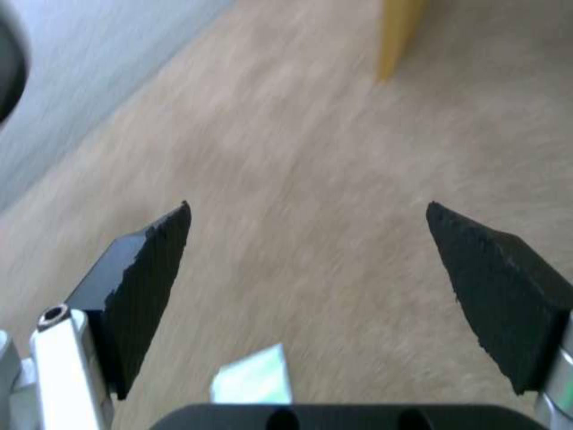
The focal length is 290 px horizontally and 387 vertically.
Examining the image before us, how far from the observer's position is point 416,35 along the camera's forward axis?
0.675 metres

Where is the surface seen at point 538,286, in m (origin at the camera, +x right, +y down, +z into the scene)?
(0.066, 0.014, 0.074)

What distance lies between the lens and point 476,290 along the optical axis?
9.6 centimetres

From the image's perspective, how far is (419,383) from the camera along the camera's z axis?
30.8cm

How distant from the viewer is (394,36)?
2.015 feet

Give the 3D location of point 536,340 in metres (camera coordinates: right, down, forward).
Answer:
(0.064, 0.024, 0.073)

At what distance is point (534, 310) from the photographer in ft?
0.242

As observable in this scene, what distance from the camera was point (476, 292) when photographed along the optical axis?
0.313ft

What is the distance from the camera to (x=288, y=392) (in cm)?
32.1

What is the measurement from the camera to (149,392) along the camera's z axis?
34.3 cm

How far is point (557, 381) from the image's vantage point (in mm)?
71
